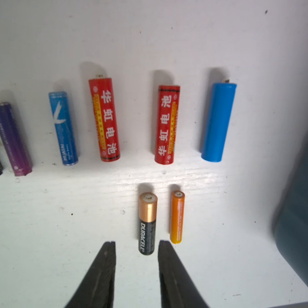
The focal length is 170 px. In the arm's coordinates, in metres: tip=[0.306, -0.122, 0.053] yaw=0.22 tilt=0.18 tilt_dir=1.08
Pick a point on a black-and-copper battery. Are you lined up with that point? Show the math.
Black-and-copper battery: at (147, 224)
Going straight down, the gripper lands at: (133, 200)
Gap right in the picture ≈ 0.010 m
Gap up in the picture ≈ -0.012 m
Picture right, in the arm's axes = (cos(yaw), sin(yaw)) = (cos(0.22), sin(0.22)) = (0.976, 0.218)
Picture up, in the arm's axes = (-sin(yaw), cos(yaw)) = (-0.218, 0.976)
Move = gap right · picture right + gap up · picture up = 0.010 · (0.976, 0.218) + (-0.012) · (-0.218, 0.976) = (0.012, -0.010) m
New position = tip + move = (0.306, -0.122) + (0.012, -0.010) = (0.318, -0.132) m
Length of the move = √(0.012² + (-0.010)²) = 0.016 m
Lined up (within 0.02 m)? 0.016 < 0.02, so yes
